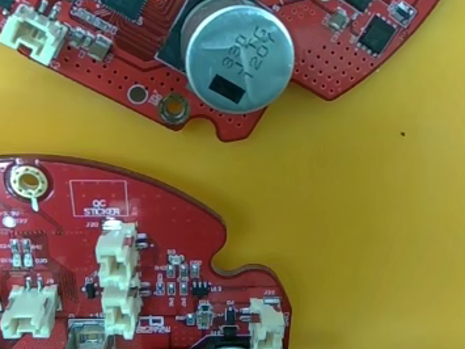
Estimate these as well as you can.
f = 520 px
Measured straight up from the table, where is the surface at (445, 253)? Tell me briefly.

It's 0 mm up.

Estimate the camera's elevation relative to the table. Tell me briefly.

It's 96 mm up.

